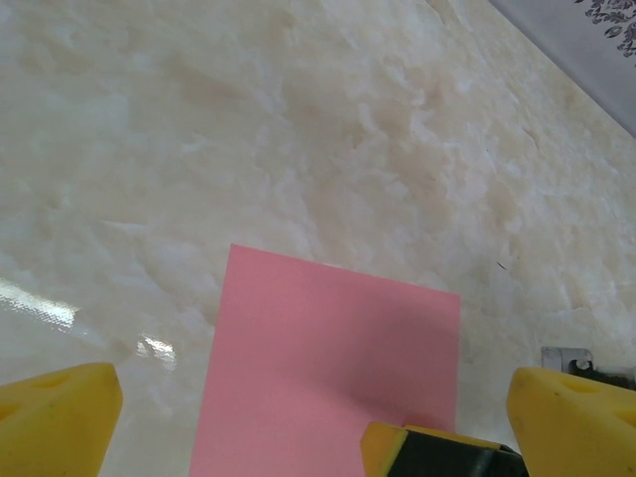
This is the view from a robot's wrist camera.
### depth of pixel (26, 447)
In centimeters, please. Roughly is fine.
Estimated at 7 centimeters.

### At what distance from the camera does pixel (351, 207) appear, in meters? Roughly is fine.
It's roughly 0.28 meters from the lens.

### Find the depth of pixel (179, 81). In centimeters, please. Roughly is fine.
About 24 centimeters.

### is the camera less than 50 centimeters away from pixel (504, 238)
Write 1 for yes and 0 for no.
1

